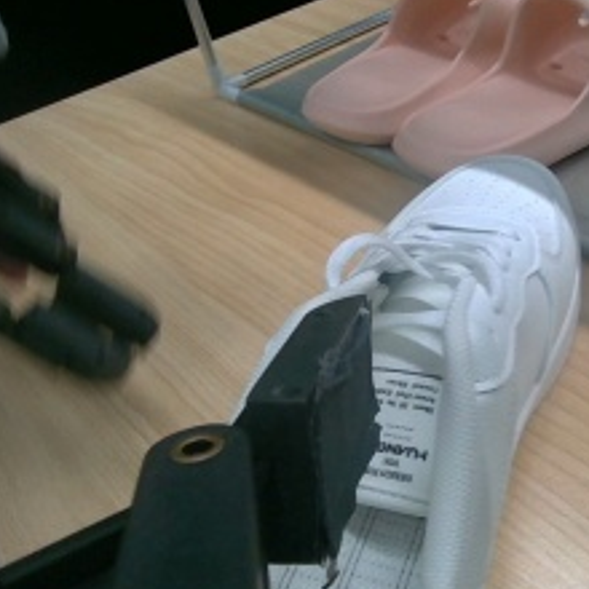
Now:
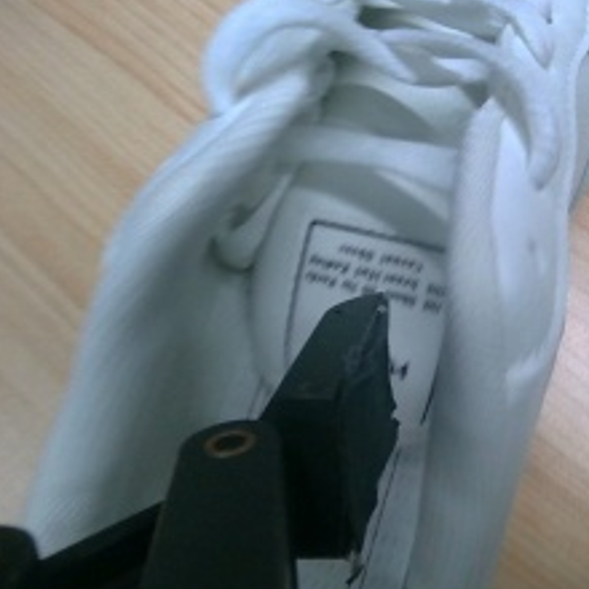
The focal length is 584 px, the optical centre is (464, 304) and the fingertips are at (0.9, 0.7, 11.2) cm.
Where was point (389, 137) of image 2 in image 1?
[419, 314]
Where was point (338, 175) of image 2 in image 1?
[389, 341]
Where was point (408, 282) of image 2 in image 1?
[428, 399]
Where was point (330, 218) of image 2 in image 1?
[383, 365]
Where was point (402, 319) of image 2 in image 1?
[425, 421]
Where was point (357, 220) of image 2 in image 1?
[398, 365]
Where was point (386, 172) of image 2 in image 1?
[416, 332]
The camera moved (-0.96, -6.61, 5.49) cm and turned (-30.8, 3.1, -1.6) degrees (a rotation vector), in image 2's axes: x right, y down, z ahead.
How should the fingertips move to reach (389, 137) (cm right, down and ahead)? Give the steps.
In image 1: (419, 314)
Lens distortion: small
Without the rotation = (419, 314) rotated by (30.8, -3.1, 1.6) degrees = (381, -34)
Parallax in y = -34 - 137 = -171 px
Pixels from centre = -34 - 304 = -338 px
Depth = (focal length × move down - pixels from centre × move ahead) / parallax = (584 × (-6.61) - (-338) × 5.49) / (-171) = (-3860.24 - (-1855.62)) / (-171) = -2004.62 / (-171) = 11.7 cm
Right of the camera = (x - centre x) × depth / focal length = (389 - 464) × 11.7 / 584 = -1.5 cm
Down from the camera = (y - centre y) × depth / focal length = (137 - 304) × 11.7 / 584 = -3.3 cm
From the fingertips = (right, down, depth) - fingertips = (-1.5, -3.3, 11.7) - (0.9, 0.7, 11.2) = (-2.4, -4.0, 0.5) cm
If I closed now, would that point be between the fingertips? no
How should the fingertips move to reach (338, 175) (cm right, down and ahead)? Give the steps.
In image 1: (389, 341)
Lens distortion: small
Without the rotation = (389, 341) rotated by (30.8, -3.1, 1.6) degrees = (348, 0)
Parallax in y = 0 - 175 = -175 px
Pixels from centre = 0 - 304 = -304 px
Depth = (focal length × move down - pixels from centre × move ahead) / parallax = (584 × (-6.61) - (-304) × 5.49) / (-175) = (-3860.24 - (-1668.96)) / (-175) = -2191.28 / (-175) = 12.5 cm
Right of the camera = (x - centre x) × depth / focal length = (338 - 464) × 12.5 / 584 = -2.7 cm
Down from the camera = (y - centre y) × depth / focal length = (175 - 304) × 12.5 / 584 = -2.8 cm
From the fingertips = (right, down, depth) - fingertips = (-2.7, -2.8, 12.5) - (0.9, 0.7, 11.2) = (-3.6, -3.5, 1.3) cm
If I closed now, would that point be between the fingertips? no
